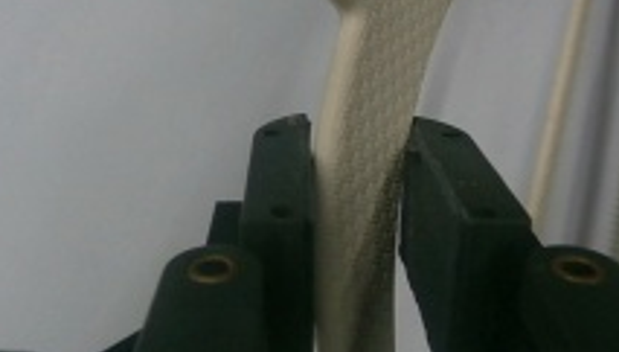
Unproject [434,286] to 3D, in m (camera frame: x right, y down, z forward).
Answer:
(0.017, 0.015, 0.088)

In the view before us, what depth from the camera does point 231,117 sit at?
22.7 cm

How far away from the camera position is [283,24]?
0.240m

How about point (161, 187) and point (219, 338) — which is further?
point (161, 187)

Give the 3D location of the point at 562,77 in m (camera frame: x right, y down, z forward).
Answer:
(0.086, -0.034, 0.212)

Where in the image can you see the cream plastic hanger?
(385, 88)

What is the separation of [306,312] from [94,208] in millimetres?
157

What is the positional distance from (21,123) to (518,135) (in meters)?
0.183

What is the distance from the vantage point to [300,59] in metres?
0.232

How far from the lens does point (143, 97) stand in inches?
9.33

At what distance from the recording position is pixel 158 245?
0.694 feet

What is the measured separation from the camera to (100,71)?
0.245 metres

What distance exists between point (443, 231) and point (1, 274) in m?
0.183

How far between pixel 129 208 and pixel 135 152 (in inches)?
0.84

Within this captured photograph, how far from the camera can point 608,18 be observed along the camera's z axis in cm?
21.8

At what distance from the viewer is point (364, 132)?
0.317ft

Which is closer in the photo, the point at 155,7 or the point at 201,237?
the point at 201,237

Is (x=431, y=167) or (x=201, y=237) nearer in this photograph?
(x=431, y=167)
